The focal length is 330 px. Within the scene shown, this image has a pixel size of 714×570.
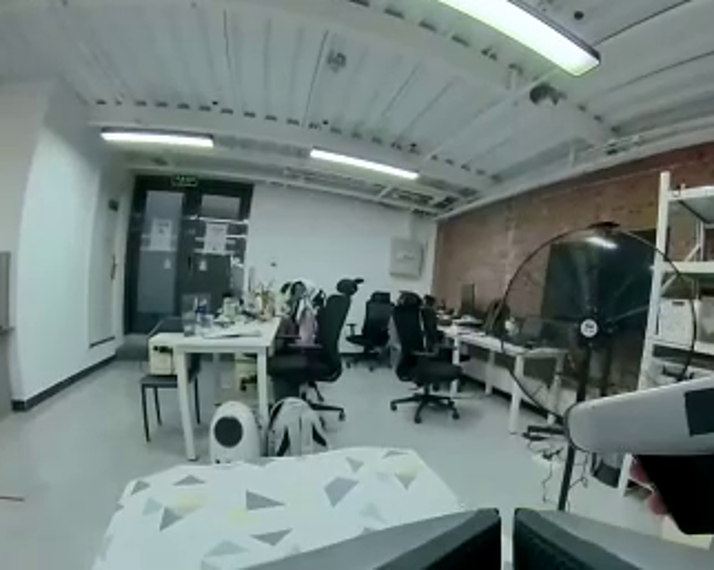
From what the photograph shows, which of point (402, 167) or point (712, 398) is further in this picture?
point (402, 167)

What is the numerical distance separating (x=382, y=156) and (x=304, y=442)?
3.527 meters

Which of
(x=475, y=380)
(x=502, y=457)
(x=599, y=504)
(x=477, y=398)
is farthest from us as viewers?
(x=475, y=380)

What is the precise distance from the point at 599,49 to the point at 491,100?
3.783 ft

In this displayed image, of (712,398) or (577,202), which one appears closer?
(712,398)

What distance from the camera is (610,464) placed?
1.516 meters

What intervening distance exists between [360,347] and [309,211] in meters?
2.364

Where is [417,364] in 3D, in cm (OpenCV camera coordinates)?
(53.7, 73.7, 307.5)

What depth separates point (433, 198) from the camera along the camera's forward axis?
5.727m

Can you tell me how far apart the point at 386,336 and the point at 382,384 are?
4.764 feet

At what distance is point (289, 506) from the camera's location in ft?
2.179

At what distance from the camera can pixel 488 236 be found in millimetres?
4572

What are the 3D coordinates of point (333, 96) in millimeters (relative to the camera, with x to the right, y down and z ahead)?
(-328, -1867, 3430)

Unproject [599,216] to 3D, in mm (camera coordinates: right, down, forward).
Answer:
(2183, -755, 2615)

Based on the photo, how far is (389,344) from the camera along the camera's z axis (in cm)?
573.6

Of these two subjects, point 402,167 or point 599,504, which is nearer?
point 599,504

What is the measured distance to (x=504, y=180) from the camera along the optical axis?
4.511 meters

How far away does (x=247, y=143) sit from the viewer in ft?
15.764

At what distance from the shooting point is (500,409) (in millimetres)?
3222

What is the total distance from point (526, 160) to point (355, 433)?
368.3 centimetres

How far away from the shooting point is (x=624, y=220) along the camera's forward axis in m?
2.319

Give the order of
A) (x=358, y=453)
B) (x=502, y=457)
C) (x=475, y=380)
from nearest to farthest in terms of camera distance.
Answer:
(x=358, y=453), (x=502, y=457), (x=475, y=380)

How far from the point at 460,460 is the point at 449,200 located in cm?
452.4
